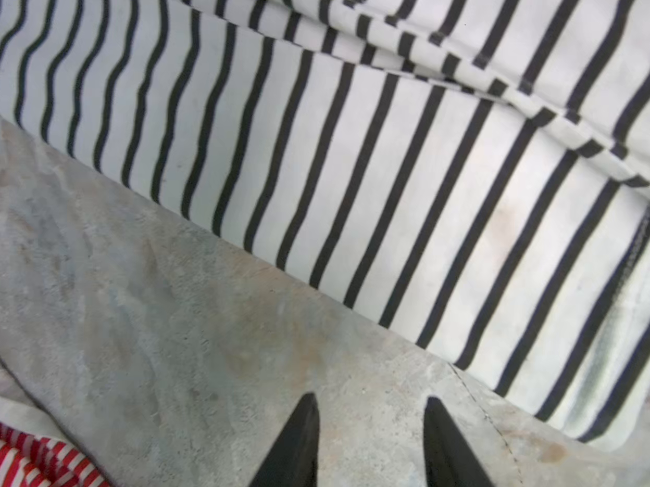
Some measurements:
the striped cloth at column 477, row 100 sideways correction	right 5 cm
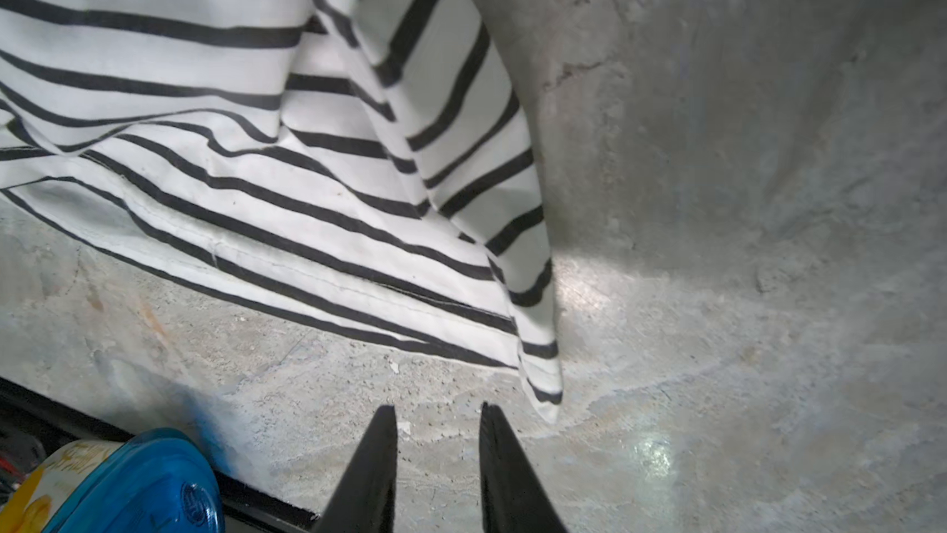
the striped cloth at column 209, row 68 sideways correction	left 6 cm
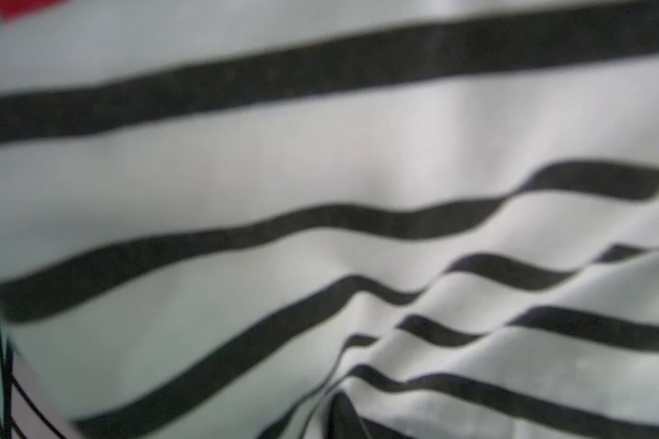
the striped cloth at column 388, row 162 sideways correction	right 2 cm
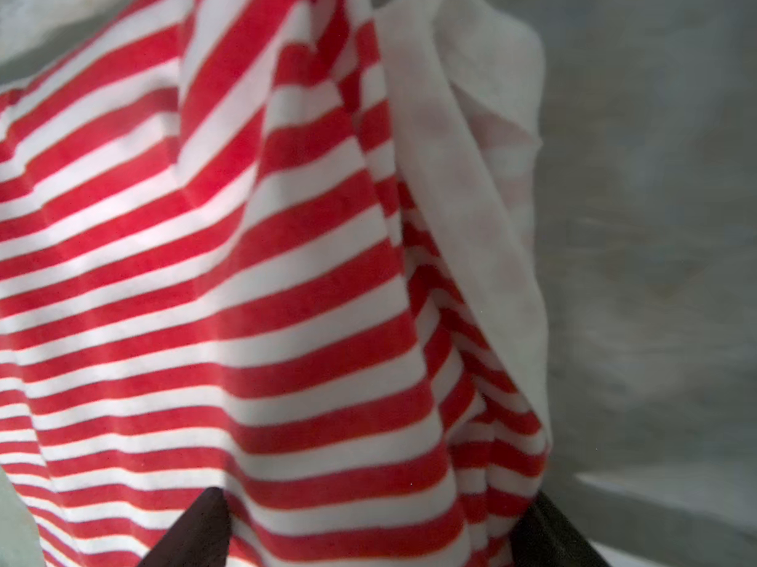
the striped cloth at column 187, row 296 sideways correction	left 4 cm
